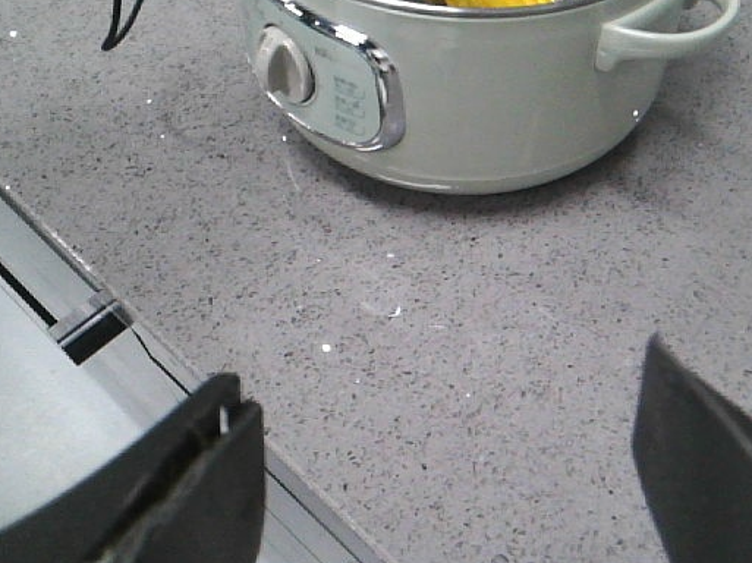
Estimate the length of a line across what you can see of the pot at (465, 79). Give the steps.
True size ≈ 22.5 cm
Edge pixels: (247, 41), (713, 41)
Size in pixels = 713 - 247 = 466 px
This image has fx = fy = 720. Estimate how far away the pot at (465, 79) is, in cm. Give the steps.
Distance = focal length * true size / size in pixels = 720 * 22.5 / 466 = 34.8 cm
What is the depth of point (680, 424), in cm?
9.6
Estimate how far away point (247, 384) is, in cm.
10.8
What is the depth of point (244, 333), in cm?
36.0
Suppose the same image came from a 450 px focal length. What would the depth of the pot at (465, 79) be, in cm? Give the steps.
Distance = focal length * true size / size in pixels = 450 * 22.5 / 466 = 21.7 cm
